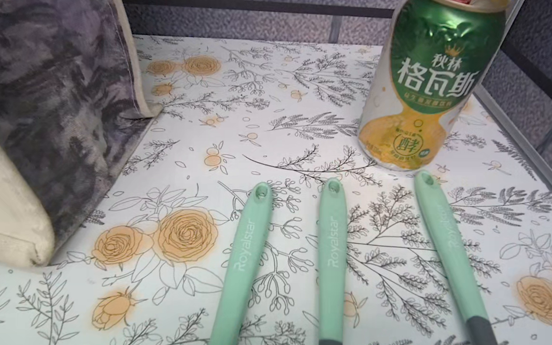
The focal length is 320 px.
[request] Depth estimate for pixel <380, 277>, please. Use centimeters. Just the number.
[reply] 19.6
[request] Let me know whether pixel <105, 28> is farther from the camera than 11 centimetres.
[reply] Yes.
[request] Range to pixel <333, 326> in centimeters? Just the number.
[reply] 16.3
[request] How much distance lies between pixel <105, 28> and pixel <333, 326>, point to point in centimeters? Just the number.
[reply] 23.8
